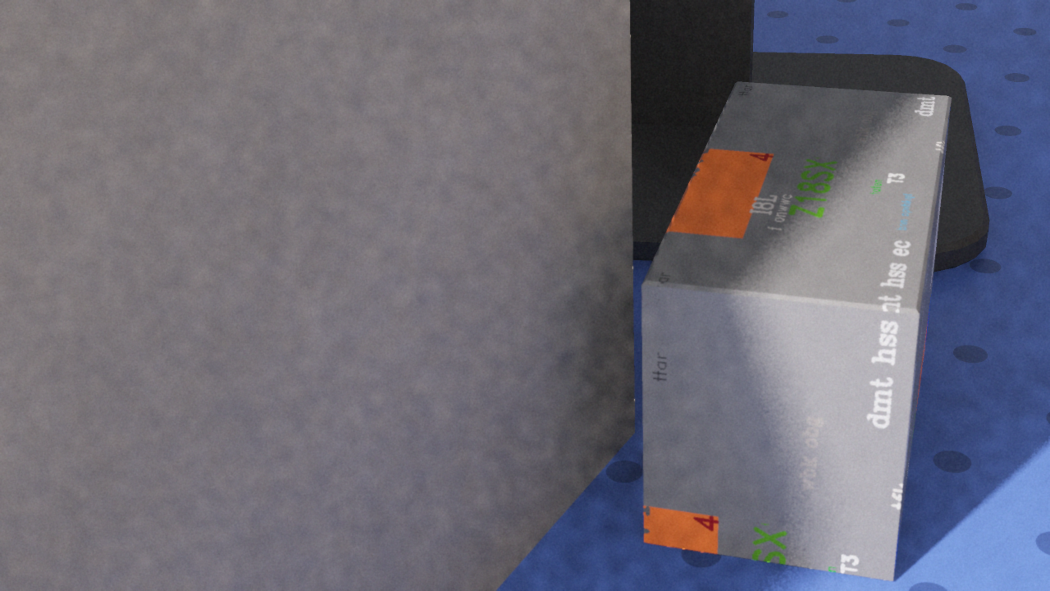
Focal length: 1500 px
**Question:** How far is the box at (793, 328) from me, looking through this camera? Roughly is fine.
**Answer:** approximately 33 centimetres

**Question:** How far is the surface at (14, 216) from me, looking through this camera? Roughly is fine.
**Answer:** approximately 21 centimetres

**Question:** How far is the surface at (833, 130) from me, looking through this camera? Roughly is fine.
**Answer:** approximately 40 centimetres

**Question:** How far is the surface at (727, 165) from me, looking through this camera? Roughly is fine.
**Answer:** approximately 39 centimetres

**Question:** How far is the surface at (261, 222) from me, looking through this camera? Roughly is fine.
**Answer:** approximately 25 centimetres

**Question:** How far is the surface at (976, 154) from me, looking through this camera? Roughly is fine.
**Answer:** approximately 54 centimetres

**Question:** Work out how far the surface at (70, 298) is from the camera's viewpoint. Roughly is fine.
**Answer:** approximately 22 centimetres

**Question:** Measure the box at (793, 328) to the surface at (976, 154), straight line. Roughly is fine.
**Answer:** approximately 24 centimetres

